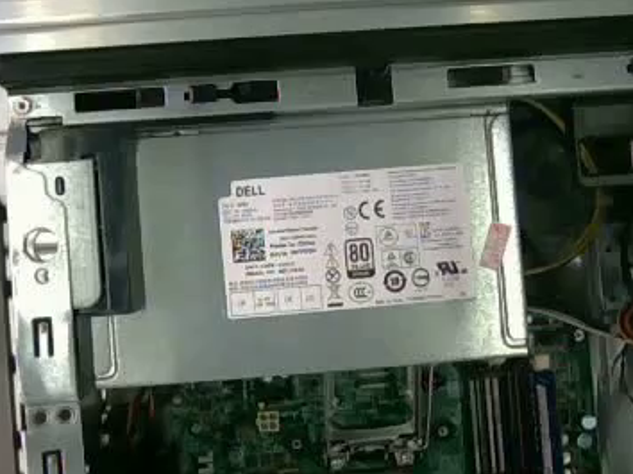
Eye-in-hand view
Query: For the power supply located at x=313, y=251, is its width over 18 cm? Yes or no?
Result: No
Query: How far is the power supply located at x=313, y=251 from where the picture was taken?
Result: 221 mm
